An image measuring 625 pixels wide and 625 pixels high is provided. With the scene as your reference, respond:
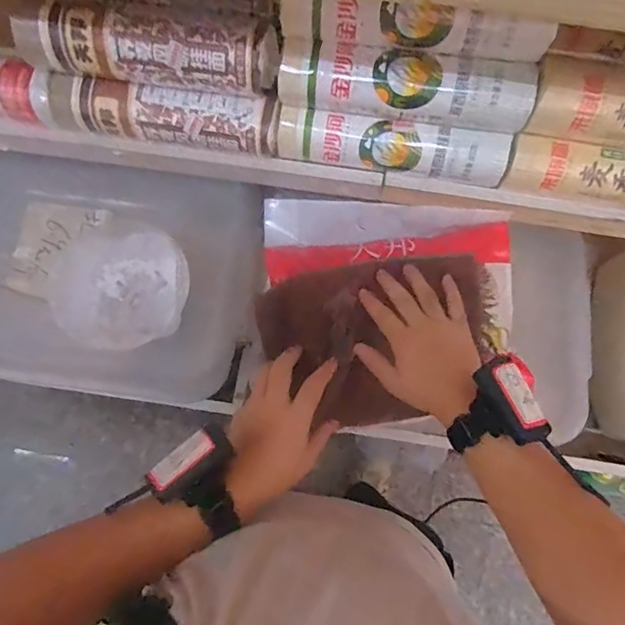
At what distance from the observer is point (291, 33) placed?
42.6cm

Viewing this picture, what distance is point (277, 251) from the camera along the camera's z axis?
1.880ft

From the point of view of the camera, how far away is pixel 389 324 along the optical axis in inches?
19.54

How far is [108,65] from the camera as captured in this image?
453mm

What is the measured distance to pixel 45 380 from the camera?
540 millimetres

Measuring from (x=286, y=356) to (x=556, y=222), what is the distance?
34.4 centimetres

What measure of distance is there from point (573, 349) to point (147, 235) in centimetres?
55.5

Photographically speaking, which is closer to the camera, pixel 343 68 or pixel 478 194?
pixel 343 68

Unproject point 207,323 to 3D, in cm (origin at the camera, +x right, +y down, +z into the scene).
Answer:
(-13.3, 1.4, 59.5)

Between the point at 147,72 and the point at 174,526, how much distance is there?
41.8 centimetres

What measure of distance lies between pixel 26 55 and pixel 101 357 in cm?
32.2

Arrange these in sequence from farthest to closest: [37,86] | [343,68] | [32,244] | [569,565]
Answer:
[32,244], [37,86], [343,68], [569,565]

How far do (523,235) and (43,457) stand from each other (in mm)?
1396

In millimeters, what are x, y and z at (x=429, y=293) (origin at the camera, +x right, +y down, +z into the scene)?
(129, -21, 511)

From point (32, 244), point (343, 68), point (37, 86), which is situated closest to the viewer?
point (343, 68)

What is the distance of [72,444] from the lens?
1.384 m

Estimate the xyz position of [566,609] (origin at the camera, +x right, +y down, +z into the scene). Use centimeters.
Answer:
(18.1, 21.1, 33.0)

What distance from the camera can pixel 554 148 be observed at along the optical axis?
455 mm

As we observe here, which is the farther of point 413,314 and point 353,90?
point 413,314

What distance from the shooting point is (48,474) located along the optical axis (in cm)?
136.6

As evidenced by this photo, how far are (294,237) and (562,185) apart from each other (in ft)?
0.996

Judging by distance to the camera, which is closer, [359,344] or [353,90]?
[353,90]

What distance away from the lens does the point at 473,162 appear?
1.548ft
